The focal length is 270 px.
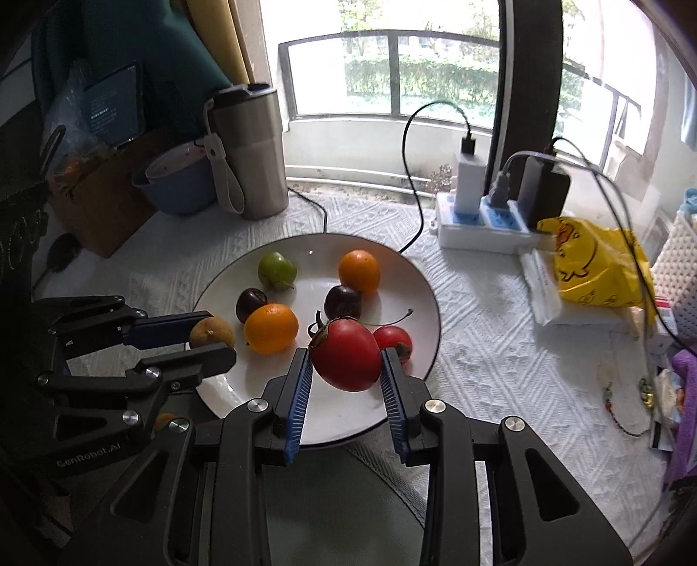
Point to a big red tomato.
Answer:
(346, 355)

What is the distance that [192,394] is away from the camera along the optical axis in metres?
0.165

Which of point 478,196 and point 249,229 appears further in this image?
point 249,229

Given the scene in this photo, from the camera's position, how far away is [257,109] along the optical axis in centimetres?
22.0

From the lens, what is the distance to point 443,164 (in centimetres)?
148.2

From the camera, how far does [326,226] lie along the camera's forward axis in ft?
0.938

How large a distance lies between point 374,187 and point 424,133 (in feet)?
1.670

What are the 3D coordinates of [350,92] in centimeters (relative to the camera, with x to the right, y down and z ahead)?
(3.9, -130.7, 148.4)

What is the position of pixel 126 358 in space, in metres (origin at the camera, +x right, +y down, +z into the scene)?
(-0.209, 0.071, 0.186)

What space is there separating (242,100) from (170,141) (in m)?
0.262

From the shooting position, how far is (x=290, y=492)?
11.8 cm

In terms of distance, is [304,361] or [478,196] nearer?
[304,361]

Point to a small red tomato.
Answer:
(393,341)

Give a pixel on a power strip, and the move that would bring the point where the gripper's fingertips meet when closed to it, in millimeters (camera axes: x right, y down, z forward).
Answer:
(484,224), offset (134, -94, 102)

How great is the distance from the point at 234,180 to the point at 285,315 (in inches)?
7.29

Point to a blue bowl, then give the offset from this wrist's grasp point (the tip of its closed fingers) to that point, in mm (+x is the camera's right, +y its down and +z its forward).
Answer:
(174,183), offset (-220, -166, 147)

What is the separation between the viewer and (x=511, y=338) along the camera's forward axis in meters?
0.175

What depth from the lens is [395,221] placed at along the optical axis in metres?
0.290

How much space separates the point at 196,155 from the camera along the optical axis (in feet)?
1.155

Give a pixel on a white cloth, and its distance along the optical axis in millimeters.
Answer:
(501, 348), 170 millimeters

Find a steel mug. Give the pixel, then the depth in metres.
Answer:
(251, 153), 0.249 metres

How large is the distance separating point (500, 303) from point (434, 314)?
0.081 metres

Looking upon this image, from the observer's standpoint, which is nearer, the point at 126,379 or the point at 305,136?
the point at 126,379
